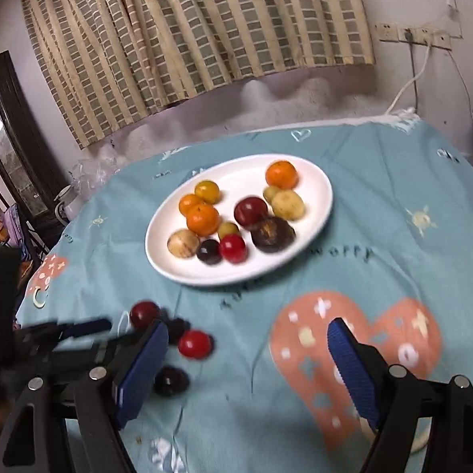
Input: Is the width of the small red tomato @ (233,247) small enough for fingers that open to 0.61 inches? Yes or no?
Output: No.
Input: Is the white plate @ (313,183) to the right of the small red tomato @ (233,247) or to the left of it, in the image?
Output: Right.
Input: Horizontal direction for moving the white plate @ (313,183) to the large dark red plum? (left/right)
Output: Left.
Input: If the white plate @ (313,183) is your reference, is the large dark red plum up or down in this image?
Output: Down.
